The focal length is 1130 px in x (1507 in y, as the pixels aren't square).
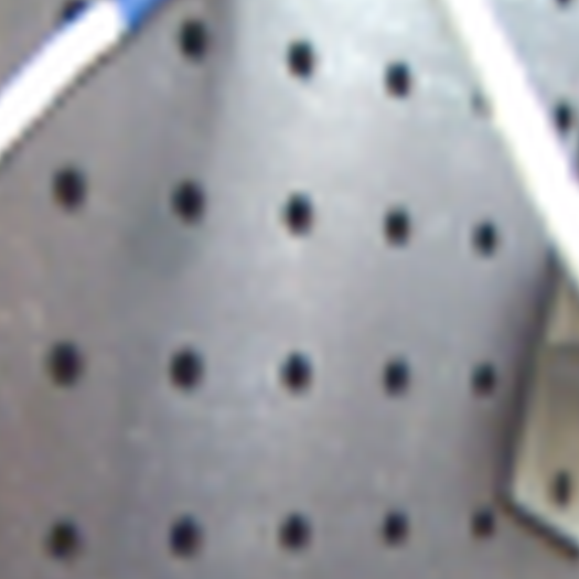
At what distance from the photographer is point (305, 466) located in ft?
0.770

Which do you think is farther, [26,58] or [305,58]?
[305,58]

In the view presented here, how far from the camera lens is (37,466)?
8.15 inches

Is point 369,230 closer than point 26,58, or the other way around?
point 26,58

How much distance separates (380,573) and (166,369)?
6.0 cm

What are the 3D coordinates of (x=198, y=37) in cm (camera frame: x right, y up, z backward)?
(-1.9, 4.0, -23.4)

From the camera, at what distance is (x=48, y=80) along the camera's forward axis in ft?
0.680

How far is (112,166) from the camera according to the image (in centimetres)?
21.7

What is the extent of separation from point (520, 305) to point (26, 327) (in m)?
0.119

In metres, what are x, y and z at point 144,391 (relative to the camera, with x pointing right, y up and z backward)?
(-0.028, -0.015, -0.218)

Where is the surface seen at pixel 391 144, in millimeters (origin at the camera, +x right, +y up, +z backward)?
(22, 24, -249)

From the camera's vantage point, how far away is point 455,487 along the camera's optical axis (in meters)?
0.253

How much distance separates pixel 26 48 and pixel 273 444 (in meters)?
0.078

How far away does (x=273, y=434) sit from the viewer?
0.231 meters

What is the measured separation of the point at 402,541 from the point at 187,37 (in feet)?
0.311

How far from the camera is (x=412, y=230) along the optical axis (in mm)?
251

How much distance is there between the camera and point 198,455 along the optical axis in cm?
22.3

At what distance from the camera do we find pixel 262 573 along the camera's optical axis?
0.750ft

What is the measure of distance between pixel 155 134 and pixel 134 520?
5.7cm
